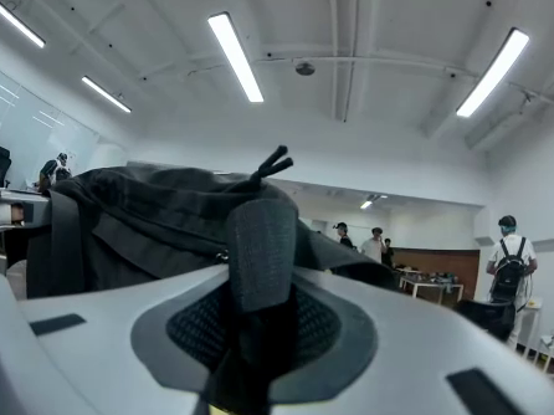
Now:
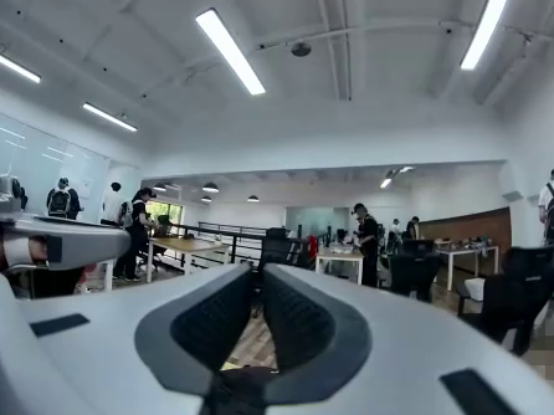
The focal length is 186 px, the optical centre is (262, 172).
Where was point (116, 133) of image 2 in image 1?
[109, 111]
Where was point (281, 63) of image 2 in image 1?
[284, 77]
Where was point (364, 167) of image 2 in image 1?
[349, 189]
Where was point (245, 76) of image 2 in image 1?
[246, 83]
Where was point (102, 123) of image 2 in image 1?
[98, 99]
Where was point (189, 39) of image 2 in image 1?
[198, 34]
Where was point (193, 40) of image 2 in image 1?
[202, 36]
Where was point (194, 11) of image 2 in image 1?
[208, 10]
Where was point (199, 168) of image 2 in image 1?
[186, 161]
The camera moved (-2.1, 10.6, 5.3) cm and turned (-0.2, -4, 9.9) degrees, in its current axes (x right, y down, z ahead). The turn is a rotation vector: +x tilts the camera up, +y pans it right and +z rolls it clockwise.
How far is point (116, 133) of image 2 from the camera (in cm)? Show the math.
Match in image 1: (109, 111)
Lens distortion: too large to triangulate
Depth by eye ≈ 407.7 cm
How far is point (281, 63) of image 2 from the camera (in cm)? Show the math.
Match in image 1: (284, 77)
Lens distortion: too large to triangulate
Depth by eye ≈ 284.1 cm
